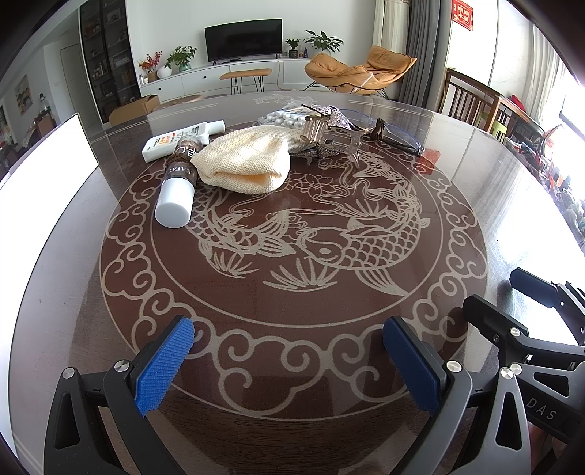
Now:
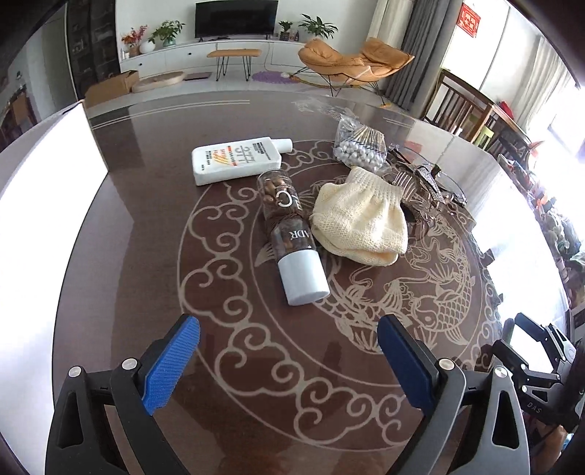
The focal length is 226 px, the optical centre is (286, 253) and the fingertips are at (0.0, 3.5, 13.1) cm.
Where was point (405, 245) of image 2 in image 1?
[277, 165]
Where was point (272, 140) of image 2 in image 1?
[208, 123]
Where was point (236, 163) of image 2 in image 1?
[172, 142]
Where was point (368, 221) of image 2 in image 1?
[234, 150]
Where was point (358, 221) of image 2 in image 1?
[225, 152]
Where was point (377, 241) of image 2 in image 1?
[238, 162]
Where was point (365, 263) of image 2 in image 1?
[240, 191]
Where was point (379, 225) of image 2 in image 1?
[247, 152]
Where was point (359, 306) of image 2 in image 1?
[229, 230]
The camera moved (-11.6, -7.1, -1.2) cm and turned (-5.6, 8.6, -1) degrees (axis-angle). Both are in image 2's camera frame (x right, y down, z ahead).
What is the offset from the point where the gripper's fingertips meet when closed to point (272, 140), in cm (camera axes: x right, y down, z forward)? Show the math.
Match in image 1: (208, 123)
Lens distortion: too large to triangulate
Depth by eye ≈ 21.9 cm
Right of the camera ≈ -1.4 cm
Down from the camera ≈ -12.1 cm
From the fingertips = (right, down, depth) - fingertips = (-1.4, -12.1, 21.9) - (0.0, 3.5, 13.1) = (-1.4, -15.6, 8.8) cm
Between the fingers? no
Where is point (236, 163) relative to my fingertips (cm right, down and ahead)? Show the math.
Match in image 1: (172, 142)
Lens distortion: too large to triangulate
Depth by eye ≈ 19.4 cm
Right of the camera ≈ -4.6 cm
Down from the camera ≈ -8.3 cm
From the fingertips = (right, down, depth) - fingertips = (-4.6, -8.3, 19.4) - (0.0, 3.5, 13.1) = (-4.6, -11.8, 6.3) cm
Between the fingers? no
